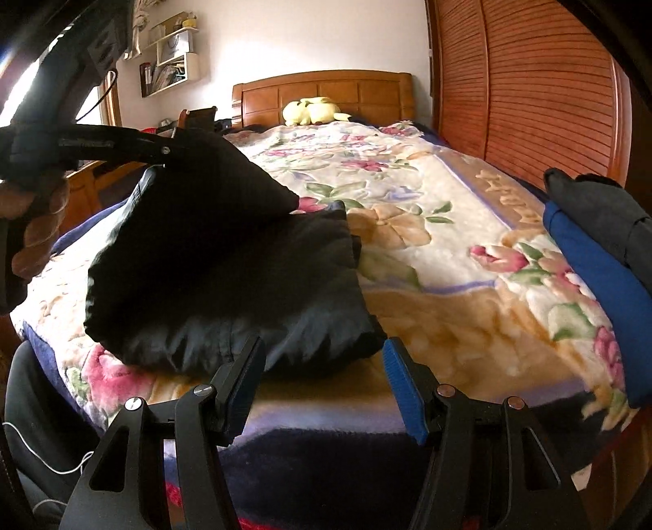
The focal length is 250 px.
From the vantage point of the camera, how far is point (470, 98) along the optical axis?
34.13 inches

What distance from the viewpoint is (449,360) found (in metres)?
0.183

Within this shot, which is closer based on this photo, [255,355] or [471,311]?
[255,355]

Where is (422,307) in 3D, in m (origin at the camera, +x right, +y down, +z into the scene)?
(0.097, 0.036, 0.238)

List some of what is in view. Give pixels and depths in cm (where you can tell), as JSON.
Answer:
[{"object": "large dark garment", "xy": [228, 285]}, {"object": "floral bedspread", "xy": [448, 228], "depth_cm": 36.1}, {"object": "wooden headboard", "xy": [333, 85], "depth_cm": 148.0}]

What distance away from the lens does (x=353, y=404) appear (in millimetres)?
151

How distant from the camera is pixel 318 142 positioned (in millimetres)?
1111

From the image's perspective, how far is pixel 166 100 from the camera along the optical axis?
4.984 ft

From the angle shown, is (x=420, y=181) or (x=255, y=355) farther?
(x=420, y=181)

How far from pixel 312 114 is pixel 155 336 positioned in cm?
168.8

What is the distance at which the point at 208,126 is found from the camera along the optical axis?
1311mm

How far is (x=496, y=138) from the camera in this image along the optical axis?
753mm

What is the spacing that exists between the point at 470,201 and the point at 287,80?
1.728 m

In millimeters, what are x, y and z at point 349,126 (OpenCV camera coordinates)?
(146, -876, 1361)

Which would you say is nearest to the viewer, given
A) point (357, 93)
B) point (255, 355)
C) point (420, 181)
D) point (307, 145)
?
point (255, 355)

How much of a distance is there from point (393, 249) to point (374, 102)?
1.713 meters

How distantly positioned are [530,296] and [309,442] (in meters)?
0.270

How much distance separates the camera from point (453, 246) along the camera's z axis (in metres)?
0.321
